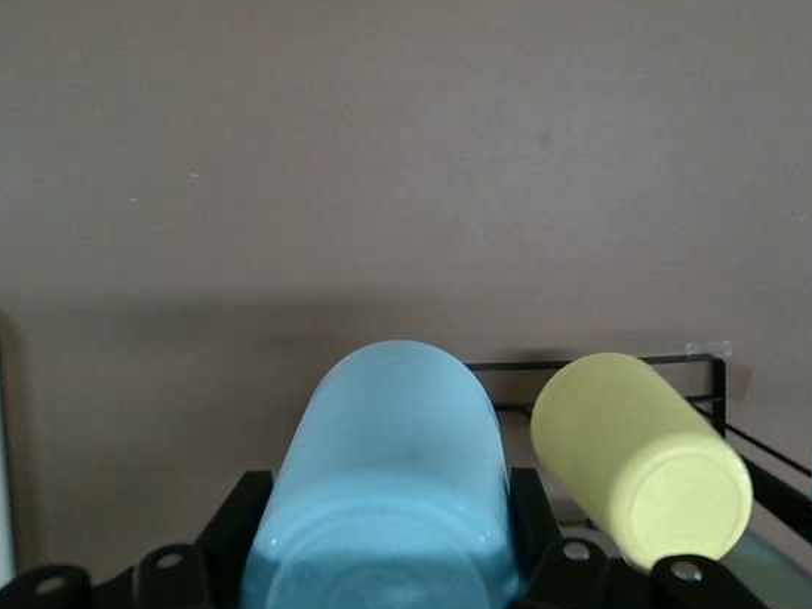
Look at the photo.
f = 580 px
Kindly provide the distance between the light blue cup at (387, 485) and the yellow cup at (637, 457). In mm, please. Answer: 127 mm
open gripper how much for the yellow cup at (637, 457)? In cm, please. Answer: 6 cm
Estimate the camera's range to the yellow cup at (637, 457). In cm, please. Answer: 21 cm
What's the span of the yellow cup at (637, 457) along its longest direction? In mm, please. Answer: 104 mm
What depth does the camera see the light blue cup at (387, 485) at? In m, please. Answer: 0.12 m
